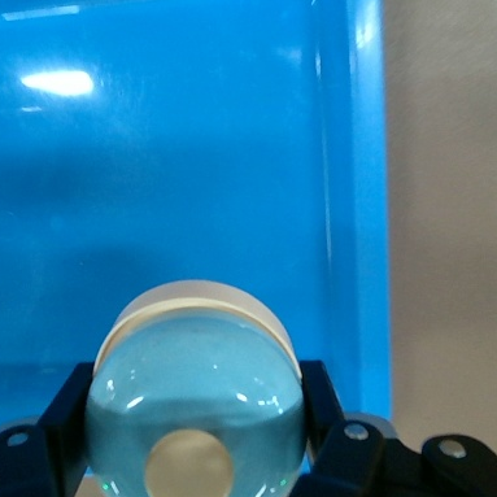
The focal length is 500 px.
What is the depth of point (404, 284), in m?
0.26
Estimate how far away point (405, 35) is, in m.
0.23
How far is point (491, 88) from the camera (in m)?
0.23
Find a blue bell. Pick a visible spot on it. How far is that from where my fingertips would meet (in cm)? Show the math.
Where the fingertips would meet: pixel (199, 382), depth: about 16.4 cm
Blue bell: pixel (196, 393), depth: about 11.8 cm
Forward = object depth - fingertip depth = 11.8 - 16.4 = -4.6 cm
Right of the fingertips: about 0.2 cm
Down from the fingertips: about -1.4 cm
Straight-line distance = sqrt(forward^2 + right^2 + down^2) = sqrt((-4.6)^2 + 0.2^2 + (-1.4)^2) = 4.8 cm
